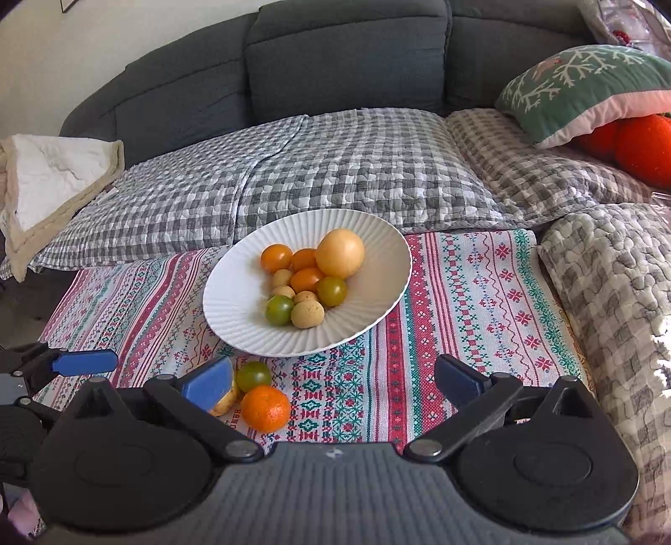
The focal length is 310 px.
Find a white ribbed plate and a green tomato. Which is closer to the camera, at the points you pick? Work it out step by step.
White ribbed plate: at (238, 286), depth ~ 32.6 cm
Green tomato: at (278, 309), depth ~ 27.3 cm
Compare the depths: 27.3 < 32.6
Closer: green tomato
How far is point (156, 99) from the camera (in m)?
0.807
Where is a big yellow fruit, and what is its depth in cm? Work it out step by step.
Position in the image: (341, 252)
Opposite edges: (322, 272), (358, 236)
Apparent size = sqrt((358 - 322)**2 + (272 - 236)**2) = 51 px
Real size ~ 4.8 cm
Depth = focal length * real size / apparent size = 310 * 4.8 / 51 = 29.2 cm
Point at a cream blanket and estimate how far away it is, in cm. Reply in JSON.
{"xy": [84, 163], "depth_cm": 85.9}
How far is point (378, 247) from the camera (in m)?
0.319
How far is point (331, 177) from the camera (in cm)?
41.0
